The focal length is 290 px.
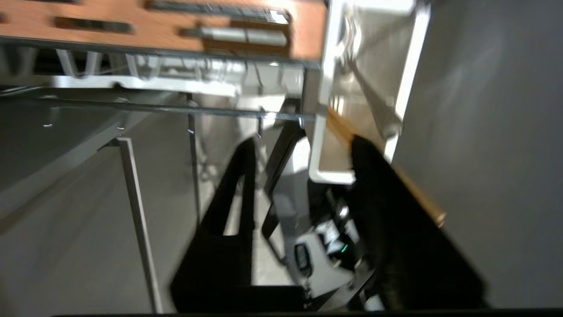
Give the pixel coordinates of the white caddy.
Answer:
(409, 65)

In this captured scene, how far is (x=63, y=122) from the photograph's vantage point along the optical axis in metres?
0.344

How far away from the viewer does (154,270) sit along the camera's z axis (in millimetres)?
578

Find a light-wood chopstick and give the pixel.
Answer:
(422, 198)

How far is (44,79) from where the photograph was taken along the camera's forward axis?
303mm

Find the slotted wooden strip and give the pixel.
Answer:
(153,31)
